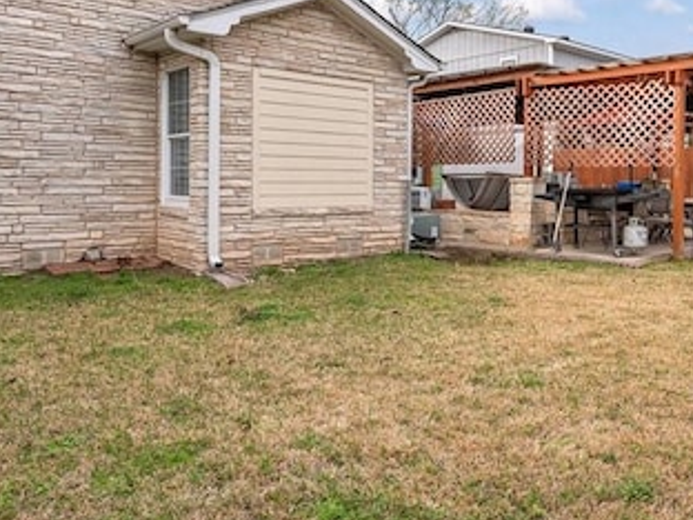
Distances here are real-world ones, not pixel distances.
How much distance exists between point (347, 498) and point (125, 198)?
646cm

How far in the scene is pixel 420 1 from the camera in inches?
1147

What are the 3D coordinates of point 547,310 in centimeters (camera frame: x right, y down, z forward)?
(174, 42, 581)

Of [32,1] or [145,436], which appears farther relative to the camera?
[32,1]

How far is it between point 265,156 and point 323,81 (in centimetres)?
127

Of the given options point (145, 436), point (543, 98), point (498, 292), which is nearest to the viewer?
point (145, 436)

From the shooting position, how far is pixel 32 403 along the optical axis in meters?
3.75

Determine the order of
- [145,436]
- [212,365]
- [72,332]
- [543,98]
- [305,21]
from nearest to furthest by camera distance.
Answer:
1. [145,436]
2. [212,365]
3. [72,332]
4. [305,21]
5. [543,98]

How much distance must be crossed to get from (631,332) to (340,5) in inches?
212

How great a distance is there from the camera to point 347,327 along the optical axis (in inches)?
208

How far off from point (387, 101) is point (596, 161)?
3466 mm

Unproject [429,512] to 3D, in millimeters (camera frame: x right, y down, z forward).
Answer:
(309, 899, 2527)

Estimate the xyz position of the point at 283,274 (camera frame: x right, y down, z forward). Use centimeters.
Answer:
(-67, 14, 768)

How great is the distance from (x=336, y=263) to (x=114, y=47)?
362 centimetres

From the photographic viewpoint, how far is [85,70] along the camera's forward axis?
7926 mm

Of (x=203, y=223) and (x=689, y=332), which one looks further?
(x=203, y=223)

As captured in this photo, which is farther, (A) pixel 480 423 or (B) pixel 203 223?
(B) pixel 203 223

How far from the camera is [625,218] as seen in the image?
10104 mm

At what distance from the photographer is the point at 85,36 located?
7.90 m

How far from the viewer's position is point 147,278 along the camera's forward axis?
24.5 ft

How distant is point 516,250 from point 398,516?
24.3 ft

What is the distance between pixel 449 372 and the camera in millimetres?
4136

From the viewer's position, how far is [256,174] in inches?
312
